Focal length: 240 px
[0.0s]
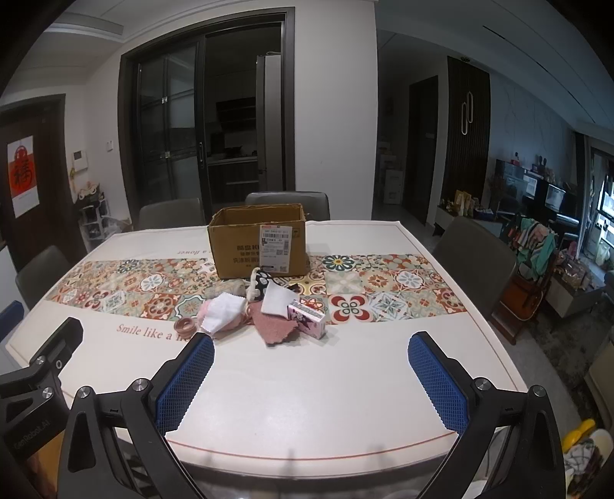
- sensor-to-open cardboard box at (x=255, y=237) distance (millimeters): 539
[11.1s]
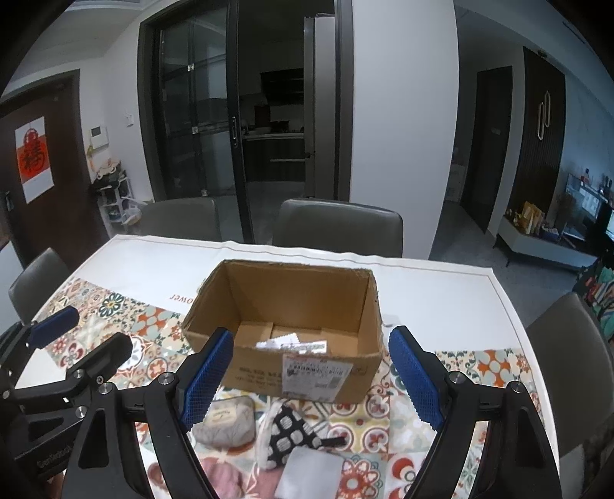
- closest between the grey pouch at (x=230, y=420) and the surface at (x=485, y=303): grey pouch at (x=230, y=420)
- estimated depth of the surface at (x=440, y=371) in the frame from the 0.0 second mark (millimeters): 75
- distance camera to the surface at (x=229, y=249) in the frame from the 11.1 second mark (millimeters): 661
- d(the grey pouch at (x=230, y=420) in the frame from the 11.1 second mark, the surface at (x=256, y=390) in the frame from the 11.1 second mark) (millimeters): 64
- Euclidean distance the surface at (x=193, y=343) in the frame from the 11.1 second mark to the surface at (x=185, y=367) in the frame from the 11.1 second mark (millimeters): 200
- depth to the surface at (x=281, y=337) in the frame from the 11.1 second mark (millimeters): 405
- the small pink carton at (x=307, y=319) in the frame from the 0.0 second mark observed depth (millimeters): 410
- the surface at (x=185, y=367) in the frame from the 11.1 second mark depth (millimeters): 77
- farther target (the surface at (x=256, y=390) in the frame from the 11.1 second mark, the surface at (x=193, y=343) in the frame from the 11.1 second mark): surface at (x=256, y=390) in the frame from the 11.1 second mark
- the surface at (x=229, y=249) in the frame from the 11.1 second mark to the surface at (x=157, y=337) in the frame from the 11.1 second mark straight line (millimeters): 335
